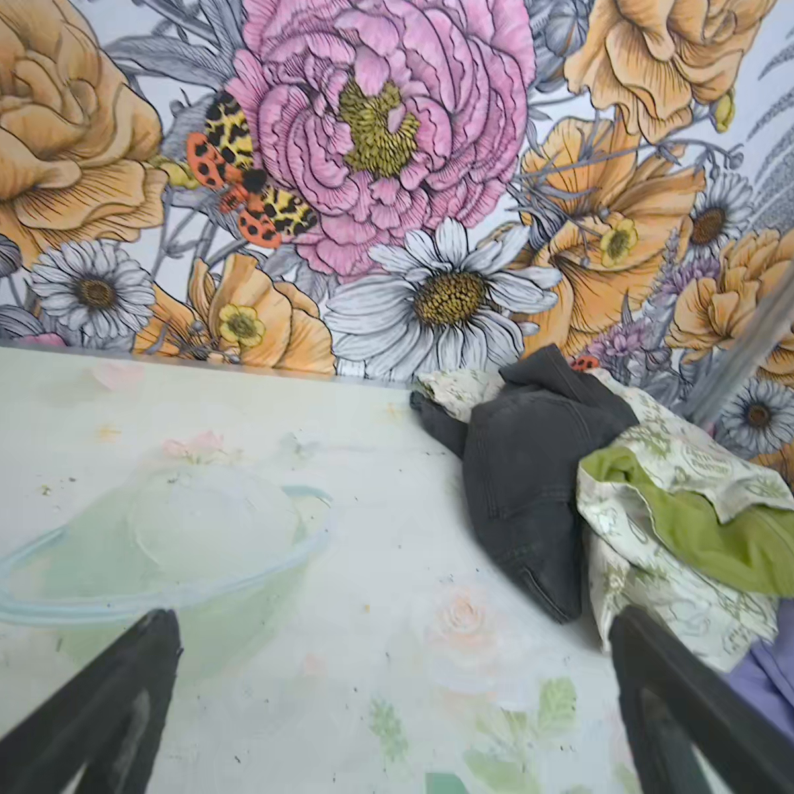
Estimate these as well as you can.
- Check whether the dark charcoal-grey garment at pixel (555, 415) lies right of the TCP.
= yes
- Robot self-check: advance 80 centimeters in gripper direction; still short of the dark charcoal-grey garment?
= no
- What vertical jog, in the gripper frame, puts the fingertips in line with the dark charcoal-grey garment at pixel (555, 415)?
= down 14.8 centimeters
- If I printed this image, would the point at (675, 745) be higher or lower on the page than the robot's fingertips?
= lower
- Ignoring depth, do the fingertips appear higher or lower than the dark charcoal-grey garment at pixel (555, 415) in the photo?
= lower
